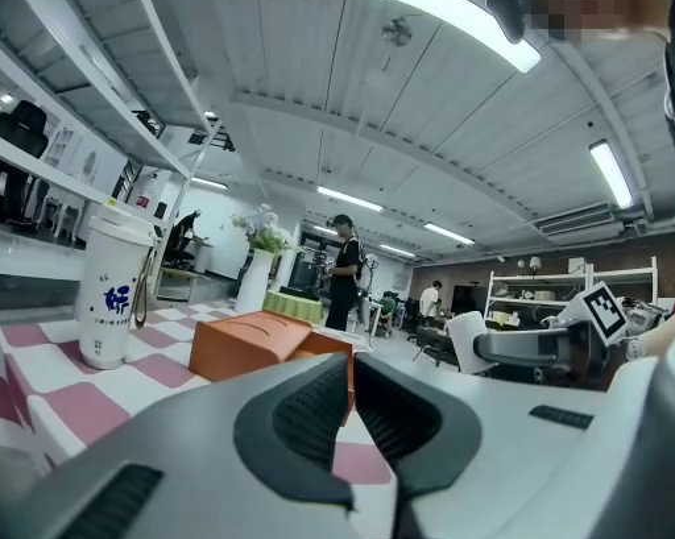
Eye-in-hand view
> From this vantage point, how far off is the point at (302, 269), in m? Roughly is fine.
5.1
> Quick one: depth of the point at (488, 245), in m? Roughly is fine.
4.0
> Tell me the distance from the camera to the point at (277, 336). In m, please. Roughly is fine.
0.4
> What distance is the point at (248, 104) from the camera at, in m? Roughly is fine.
1.9
